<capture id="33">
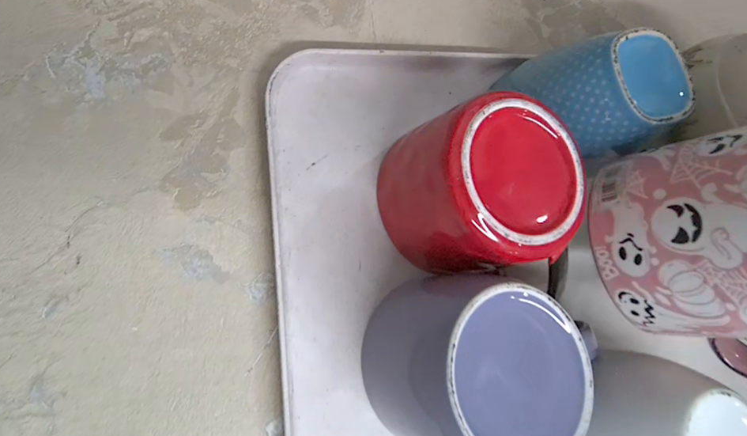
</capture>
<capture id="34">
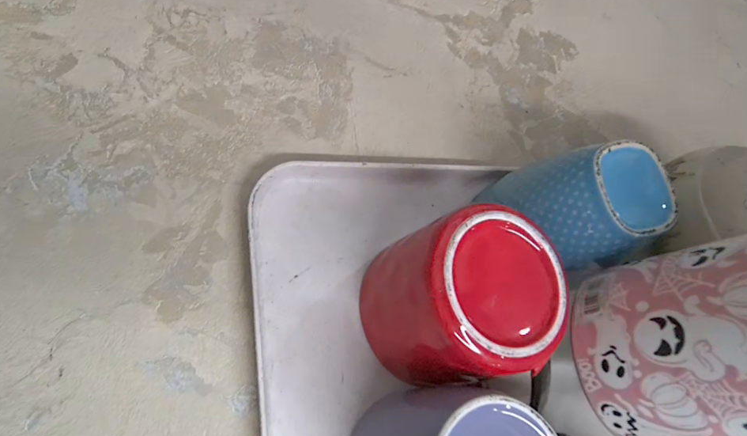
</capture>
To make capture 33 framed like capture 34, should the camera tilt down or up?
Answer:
up
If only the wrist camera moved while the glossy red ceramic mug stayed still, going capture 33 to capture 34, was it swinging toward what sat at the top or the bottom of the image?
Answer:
the top
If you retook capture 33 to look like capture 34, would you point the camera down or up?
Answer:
up
